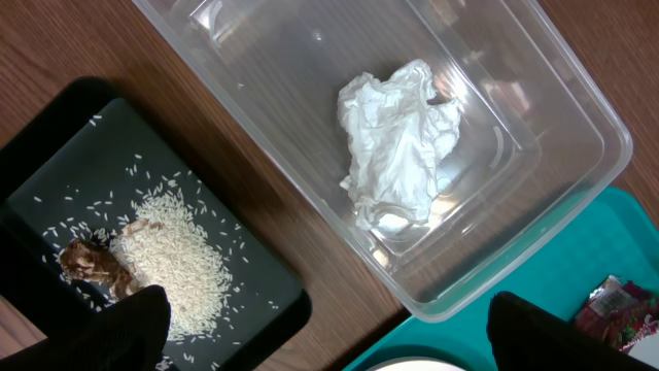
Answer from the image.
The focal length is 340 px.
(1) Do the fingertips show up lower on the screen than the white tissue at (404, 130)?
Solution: Yes
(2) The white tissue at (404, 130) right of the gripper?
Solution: Yes
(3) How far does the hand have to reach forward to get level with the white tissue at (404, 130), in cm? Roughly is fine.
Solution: 18 centimeters
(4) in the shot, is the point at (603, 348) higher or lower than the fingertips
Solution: Lower
